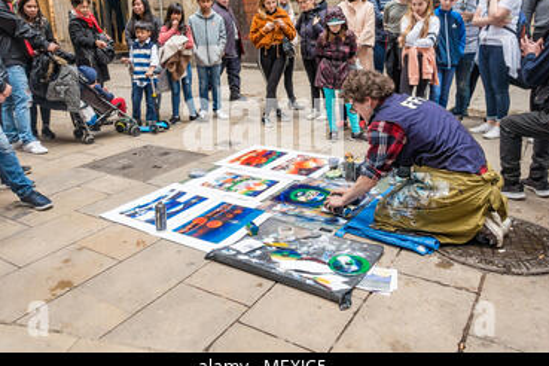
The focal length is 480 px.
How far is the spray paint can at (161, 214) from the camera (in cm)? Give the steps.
Edge pixels: (159, 201), (161, 231)
Physical size ≈ 22.4 cm
Size in pixels = √((161 - 159)² + (231 - 201)²) = 30 px
Depth = focal length · physical size / size in pixels = 480 · 22.4 / 30 = 358.4 cm
